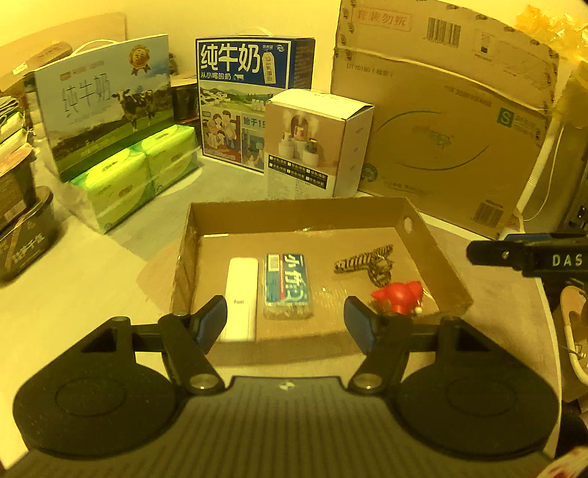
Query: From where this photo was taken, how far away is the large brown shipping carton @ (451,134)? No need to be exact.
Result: 0.39 metres.
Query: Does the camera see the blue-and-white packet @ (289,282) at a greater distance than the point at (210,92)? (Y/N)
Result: N.
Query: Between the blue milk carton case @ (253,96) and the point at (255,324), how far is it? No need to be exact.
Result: 0.39 metres.
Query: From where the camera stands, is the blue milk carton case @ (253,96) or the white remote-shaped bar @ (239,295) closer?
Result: The white remote-shaped bar.
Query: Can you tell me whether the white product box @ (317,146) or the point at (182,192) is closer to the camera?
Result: The white product box @ (317,146).
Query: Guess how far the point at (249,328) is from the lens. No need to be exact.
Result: 0.30 metres.
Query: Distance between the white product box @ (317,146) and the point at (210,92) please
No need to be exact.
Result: 0.29 metres.
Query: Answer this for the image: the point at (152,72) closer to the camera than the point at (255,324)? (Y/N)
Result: N.
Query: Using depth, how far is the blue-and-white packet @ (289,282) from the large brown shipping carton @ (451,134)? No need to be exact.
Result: 0.36 metres.
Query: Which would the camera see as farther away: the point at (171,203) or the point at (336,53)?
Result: The point at (171,203).
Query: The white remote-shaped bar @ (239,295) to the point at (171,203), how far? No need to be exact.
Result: 0.25 metres.
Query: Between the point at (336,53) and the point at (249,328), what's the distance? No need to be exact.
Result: 0.45 metres.
